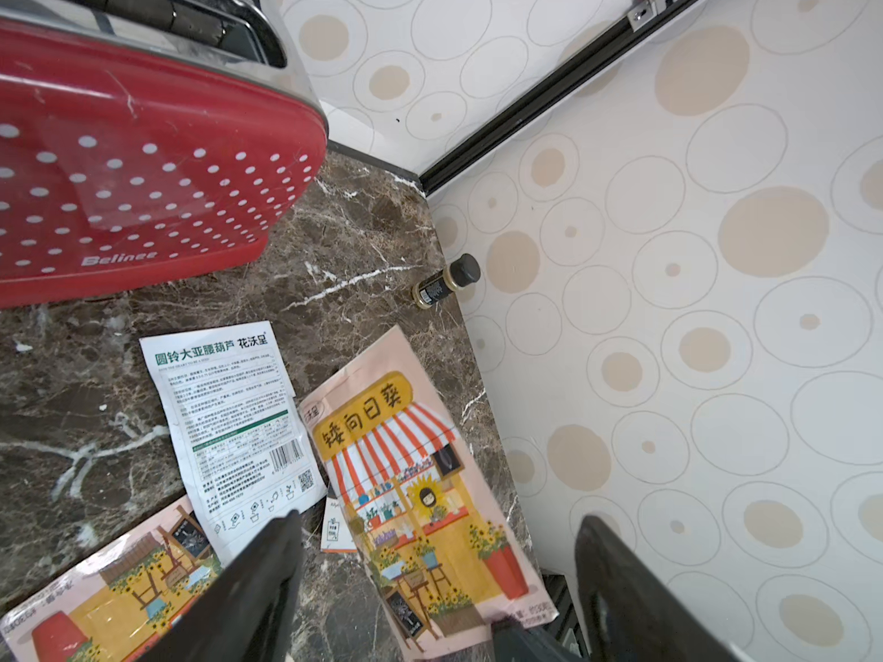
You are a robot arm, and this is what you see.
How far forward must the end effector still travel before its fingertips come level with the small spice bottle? Approx. 436 mm
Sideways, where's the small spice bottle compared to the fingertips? Right by 36 mm
